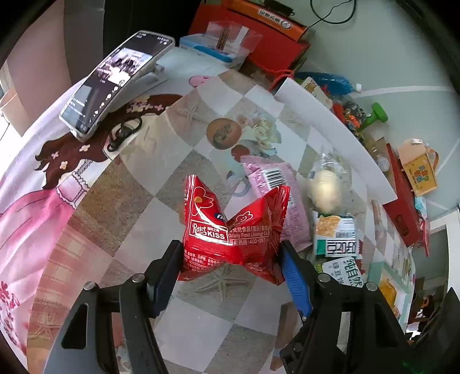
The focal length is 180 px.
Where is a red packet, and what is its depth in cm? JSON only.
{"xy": [230, 230], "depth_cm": 9.0}
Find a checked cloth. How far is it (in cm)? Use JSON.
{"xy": [138, 196], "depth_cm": 14.1}
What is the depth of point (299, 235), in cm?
15.8
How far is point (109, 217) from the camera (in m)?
0.120
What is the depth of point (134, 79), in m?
0.147
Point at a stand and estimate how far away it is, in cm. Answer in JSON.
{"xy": [154, 76], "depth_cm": 19.7}
